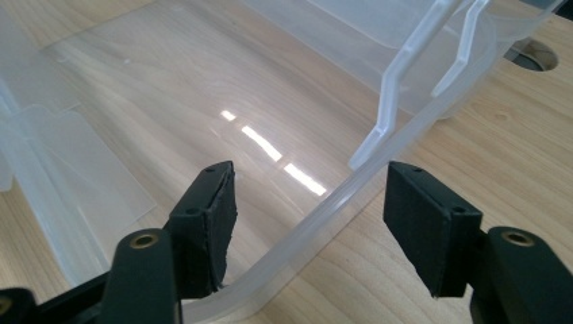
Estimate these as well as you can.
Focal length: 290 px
The surface at <112, 182> appears at a camera distance of 20.3 cm.
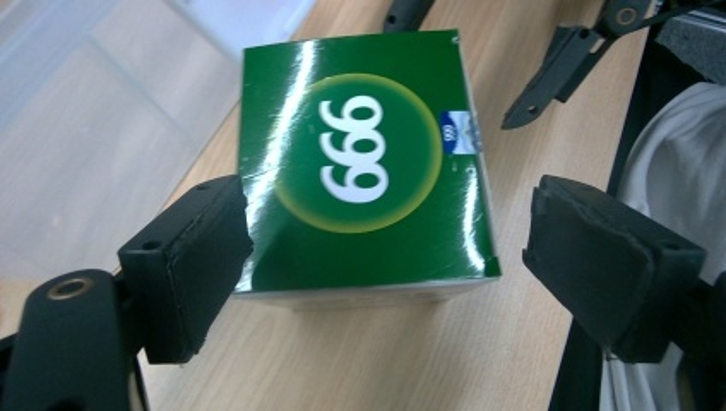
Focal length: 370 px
The surface at <547, 333> appears at a camera distance of 16.5 cm.
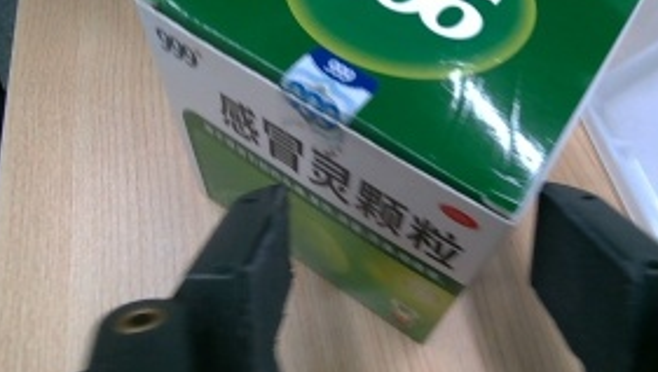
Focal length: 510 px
The surface at <364, 193> appears at a camera distance of 8.5 cm.
